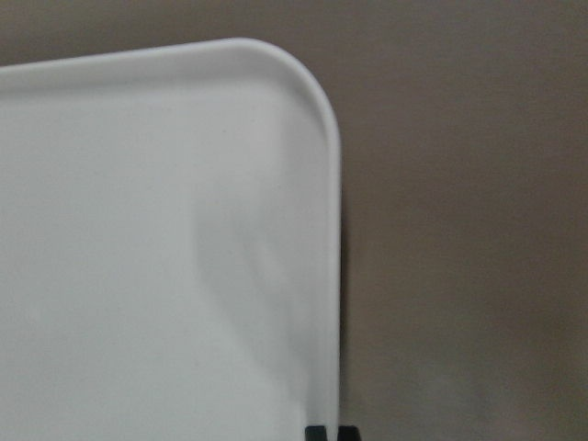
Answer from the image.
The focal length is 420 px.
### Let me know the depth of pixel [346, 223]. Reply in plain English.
From the lens, pixel [346, 223] is about 19.9 centimetres away.

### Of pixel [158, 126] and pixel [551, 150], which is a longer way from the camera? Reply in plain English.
Of pixel [158, 126] and pixel [551, 150], the one with the larger depth is pixel [158, 126].

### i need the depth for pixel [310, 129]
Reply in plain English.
Pixel [310, 129] sits 17.9 centimetres from the camera.

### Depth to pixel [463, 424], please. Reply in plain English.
The depth at pixel [463, 424] is 20.2 centimetres.

